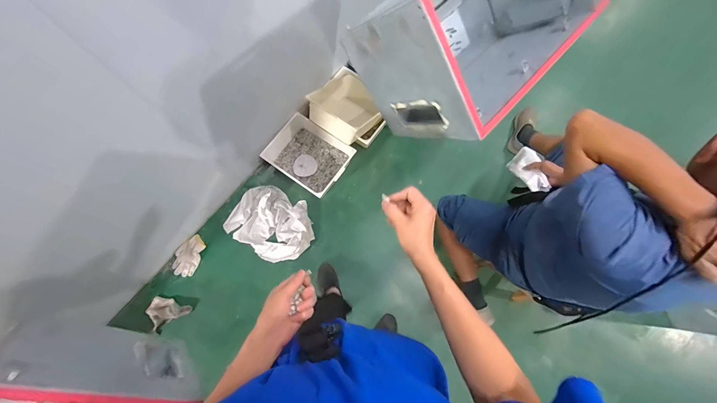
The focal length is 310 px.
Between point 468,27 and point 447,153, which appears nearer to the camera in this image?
point 468,27

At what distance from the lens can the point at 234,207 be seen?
1443 millimetres

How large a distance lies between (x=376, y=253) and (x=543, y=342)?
2.465 ft

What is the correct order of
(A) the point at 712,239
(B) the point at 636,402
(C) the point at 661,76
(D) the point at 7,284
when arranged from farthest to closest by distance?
1. (C) the point at 661,76
2. (B) the point at 636,402
3. (D) the point at 7,284
4. (A) the point at 712,239

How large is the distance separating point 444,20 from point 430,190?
2.496 feet

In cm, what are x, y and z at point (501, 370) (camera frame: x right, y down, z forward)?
(17.0, 20.1, 36.4)

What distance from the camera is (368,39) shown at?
67.0 cm

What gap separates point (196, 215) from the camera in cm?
134.8

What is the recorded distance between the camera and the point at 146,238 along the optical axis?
1.194 m

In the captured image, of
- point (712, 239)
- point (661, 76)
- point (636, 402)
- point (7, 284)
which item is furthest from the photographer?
point (661, 76)

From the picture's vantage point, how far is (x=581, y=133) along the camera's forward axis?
536 mm

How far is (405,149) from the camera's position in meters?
1.517

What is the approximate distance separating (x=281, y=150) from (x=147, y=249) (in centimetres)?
69.9

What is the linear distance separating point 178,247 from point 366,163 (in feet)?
3.084

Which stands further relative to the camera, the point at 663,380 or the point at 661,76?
the point at 661,76

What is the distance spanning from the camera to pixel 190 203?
127.2cm

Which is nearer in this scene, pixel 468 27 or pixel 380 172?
pixel 468 27

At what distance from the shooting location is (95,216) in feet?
3.098

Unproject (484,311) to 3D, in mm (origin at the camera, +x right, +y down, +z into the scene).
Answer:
(480, 420, 1167)

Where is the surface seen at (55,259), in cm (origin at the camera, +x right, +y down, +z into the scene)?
(-92.4, 17.6, 93.4)

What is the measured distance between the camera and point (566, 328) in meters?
1.146

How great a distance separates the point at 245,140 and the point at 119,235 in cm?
56.9

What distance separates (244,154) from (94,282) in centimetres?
71.8
